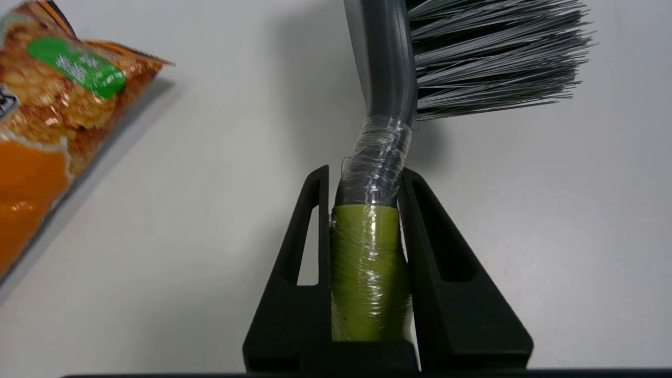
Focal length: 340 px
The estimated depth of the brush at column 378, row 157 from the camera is 10 cm.
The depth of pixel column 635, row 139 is 19 cm.
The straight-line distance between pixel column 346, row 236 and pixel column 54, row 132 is 18 cm.
